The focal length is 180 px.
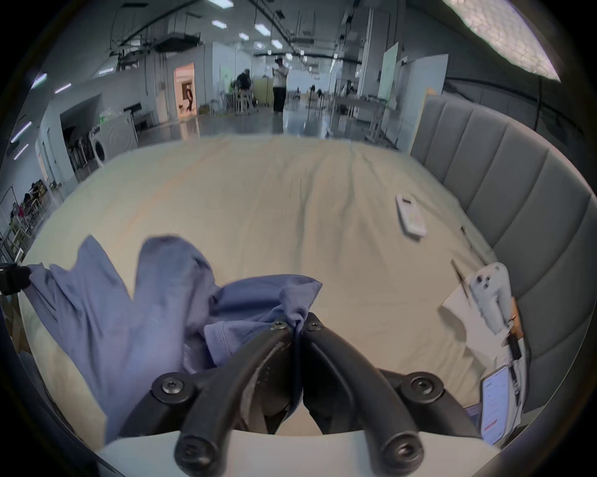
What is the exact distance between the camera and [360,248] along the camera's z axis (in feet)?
0.896

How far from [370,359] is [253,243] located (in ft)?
0.740

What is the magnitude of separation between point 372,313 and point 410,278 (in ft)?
0.314

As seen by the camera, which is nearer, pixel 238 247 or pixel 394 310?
pixel 394 310

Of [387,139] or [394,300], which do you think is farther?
[387,139]

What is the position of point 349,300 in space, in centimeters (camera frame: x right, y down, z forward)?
(6.5, 8.0, 21.3)

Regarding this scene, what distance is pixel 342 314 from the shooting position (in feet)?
0.657

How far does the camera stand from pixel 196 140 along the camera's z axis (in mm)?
673

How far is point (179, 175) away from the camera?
409 mm

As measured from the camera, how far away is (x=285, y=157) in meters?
0.505

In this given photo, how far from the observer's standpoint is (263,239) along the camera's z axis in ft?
0.895

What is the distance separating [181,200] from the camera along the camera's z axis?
1.084 feet

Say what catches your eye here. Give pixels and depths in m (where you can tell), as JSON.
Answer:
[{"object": "remote control", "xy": [410, 216], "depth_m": 0.329}, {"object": "ribbed headboard", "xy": [504, 194]}, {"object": "shirt", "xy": [129, 309]}]

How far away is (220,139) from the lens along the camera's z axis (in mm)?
660

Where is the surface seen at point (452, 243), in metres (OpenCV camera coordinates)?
(0.344, 0.011, 0.297)

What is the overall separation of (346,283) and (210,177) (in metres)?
0.405

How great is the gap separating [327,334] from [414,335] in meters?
0.187

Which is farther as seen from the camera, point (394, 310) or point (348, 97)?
point (348, 97)
